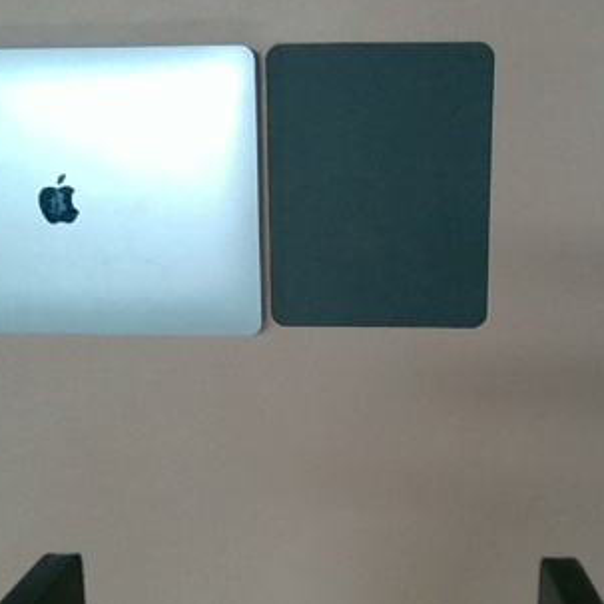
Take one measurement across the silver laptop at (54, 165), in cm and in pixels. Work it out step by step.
Physical size ≈ 21.2 cm
Endpoints: (53, 48), (56, 331)
Size in the image = √((56 - 53)² + (331 - 48)²) = 283 px
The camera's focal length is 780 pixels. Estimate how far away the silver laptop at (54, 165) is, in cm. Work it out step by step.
Depth = focal length · physical size / size in the image = 780 · 21.2 / 283 = 58.4 cm
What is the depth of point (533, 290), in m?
0.583
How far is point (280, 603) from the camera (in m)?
0.643
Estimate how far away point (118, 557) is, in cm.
64.0
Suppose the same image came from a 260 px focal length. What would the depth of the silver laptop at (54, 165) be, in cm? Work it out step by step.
Depth = focal length · physical size / size in the image = 260 · 21.2 / 283 = 19.5 cm
